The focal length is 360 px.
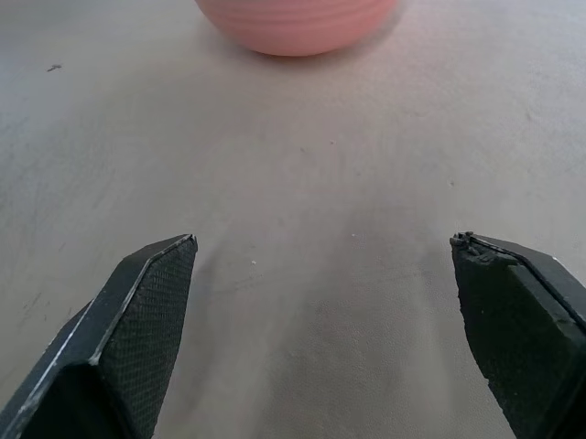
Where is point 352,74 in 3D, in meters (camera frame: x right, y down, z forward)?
(0.029, -0.064, 0.161)

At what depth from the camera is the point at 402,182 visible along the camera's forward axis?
13.0 centimetres

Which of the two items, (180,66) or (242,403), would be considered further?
(180,66)

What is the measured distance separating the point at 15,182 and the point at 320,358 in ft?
0.456

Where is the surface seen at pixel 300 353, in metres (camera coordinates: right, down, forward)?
(0.003, 0.038, 0.101)

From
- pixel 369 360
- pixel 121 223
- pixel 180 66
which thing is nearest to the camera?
pixel 369 360

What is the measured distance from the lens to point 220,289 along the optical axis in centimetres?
11.3

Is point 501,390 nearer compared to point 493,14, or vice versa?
point 501,390

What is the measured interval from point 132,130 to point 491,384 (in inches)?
6.09

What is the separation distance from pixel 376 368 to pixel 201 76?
0.471ft

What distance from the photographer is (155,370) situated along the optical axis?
0.071 m

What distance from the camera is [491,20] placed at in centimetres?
17.0

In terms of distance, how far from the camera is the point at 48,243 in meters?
0.129

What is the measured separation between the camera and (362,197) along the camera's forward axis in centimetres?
12.7

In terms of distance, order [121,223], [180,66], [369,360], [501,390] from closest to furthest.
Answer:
1. [501,390]
2. [369,360]
3. [121,223]
4. [180,66]

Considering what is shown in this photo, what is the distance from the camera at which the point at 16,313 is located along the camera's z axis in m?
0.116

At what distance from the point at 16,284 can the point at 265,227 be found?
0.286 feet

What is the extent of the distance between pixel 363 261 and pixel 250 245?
37mm

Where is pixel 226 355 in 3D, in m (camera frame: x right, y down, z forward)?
(-0.018, 0.039, 0.103)

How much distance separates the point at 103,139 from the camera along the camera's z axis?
6.06 inches

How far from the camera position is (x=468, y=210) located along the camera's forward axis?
0.122 m

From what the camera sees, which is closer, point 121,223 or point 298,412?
point 298,412

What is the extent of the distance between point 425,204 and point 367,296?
0.040 m
